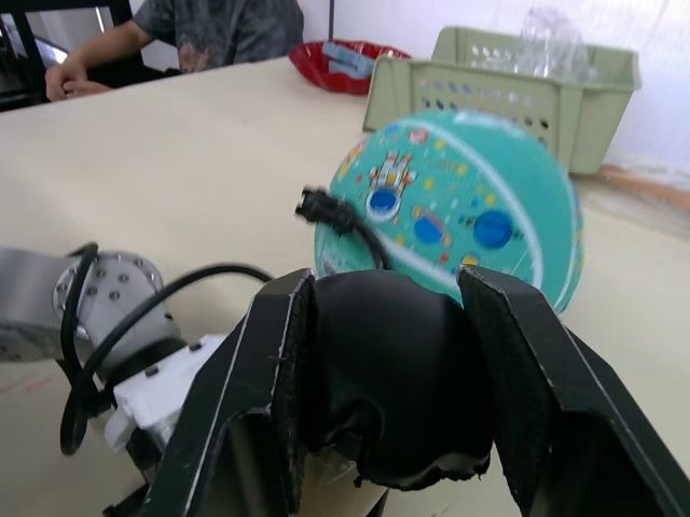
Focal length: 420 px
How much is the distance from the spot at pixel (540, 344) to the spot at pixel (47, 348)?
Options: 0.12 m | 0.25 m
0.25 m
What's the depth of the spot at pixel (373, 193) in this frame?
Options: 0.15 m | 0.24 m | 0.38 m | 0.09 m
0.24 m
distance the spot at pixel (373, 193) and the spot at pixel (575, 114)
Options: 0.19 m | 0.36 m
0.36 m
whether the spot at pixel (556, 197) is farther from the viewer than the spot at pixel (575, 114)
Options: No | Yes
No
How far from the camera would you say the spot at pixel (47, 348) is?
Options: 0.94 m | 0.23 m | 0.46 m
0.23 m
The spot at pixel (396, 484) is how far from the camera?
Options: 0.07 m | 0.11 m
0.07 m
Could you estimate how far the spot at pixel (404, 401) is from the camera?
Options: 0.07 m | 0.10 m
0.07 m
How far from the camera would you say the spot at pixel (540, 344) is?
Options: 0.11 m | 0.06 m | 0.04 m
0.06 m
